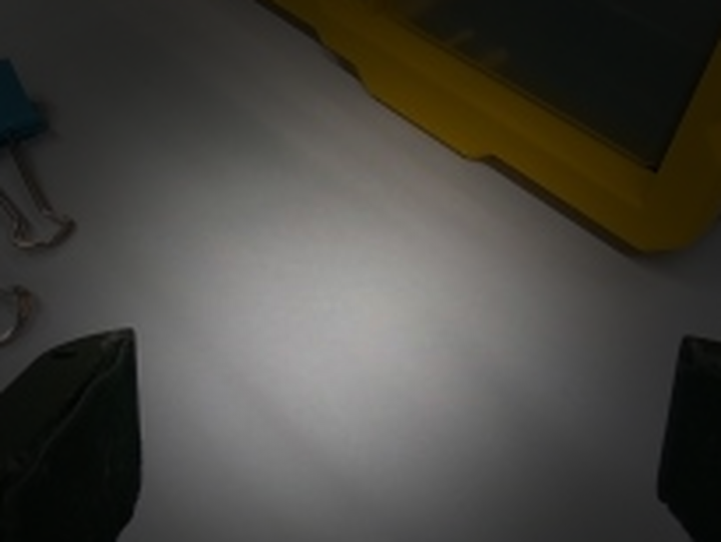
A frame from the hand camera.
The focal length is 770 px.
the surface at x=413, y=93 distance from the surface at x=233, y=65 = 3.0 inches
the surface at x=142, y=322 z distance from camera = 8.7 inches
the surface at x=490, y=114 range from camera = 10.0 inches
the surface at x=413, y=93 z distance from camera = 10.8 inches
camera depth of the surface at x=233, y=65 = 11.9 inches
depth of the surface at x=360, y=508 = 7.3 inches
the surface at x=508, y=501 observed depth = 7.4 inches
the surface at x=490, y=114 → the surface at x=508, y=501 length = 4.9 inches
